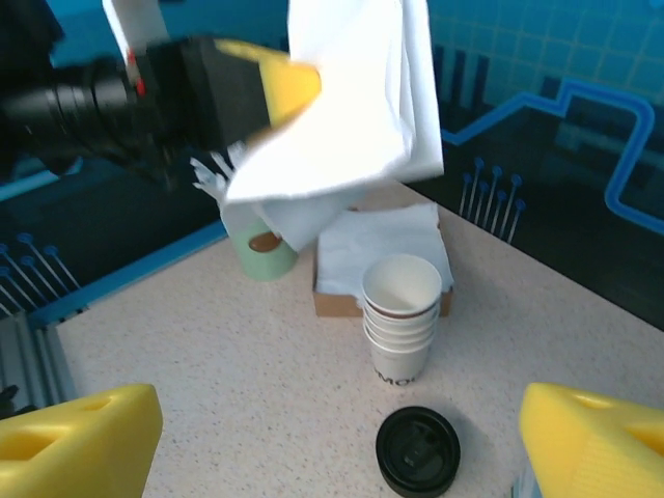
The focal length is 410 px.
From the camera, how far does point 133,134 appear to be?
25.0cm

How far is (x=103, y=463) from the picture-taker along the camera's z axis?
7.2 centimetres

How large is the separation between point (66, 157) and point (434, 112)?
0.240 m

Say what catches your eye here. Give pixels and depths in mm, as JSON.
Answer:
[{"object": "black lid", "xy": [417, 448], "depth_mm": 448}, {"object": "white napkin", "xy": [341, 115], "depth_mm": 217}]

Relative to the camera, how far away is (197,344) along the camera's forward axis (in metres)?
0.623

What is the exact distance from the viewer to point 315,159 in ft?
0.751

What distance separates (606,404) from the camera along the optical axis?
7.7 centimetres

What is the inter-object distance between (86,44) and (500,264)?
72.3 cm

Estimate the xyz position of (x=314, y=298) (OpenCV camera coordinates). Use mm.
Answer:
(-28, 68, 614)

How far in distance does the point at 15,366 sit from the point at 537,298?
0.819 meters

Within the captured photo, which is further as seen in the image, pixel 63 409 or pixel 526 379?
pixel 526 379

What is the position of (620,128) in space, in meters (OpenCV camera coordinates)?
(0.358, -0.156, 0.501)

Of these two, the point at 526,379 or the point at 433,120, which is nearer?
the point at 433,120

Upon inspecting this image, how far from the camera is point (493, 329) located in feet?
1.967

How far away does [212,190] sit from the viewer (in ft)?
1.920

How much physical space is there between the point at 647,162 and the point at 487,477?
42.5 centimetres

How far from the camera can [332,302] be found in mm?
613

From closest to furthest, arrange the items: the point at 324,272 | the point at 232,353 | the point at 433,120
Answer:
1. the point at 433,120
2. the point at 232,353
3. the point at 324,272
